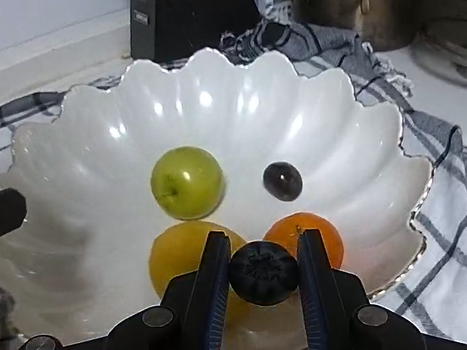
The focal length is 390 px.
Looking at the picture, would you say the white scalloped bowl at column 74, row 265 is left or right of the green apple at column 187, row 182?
Left
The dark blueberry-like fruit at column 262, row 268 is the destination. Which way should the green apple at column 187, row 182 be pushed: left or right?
Right
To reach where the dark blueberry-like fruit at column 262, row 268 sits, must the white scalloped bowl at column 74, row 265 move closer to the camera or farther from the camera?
Closer
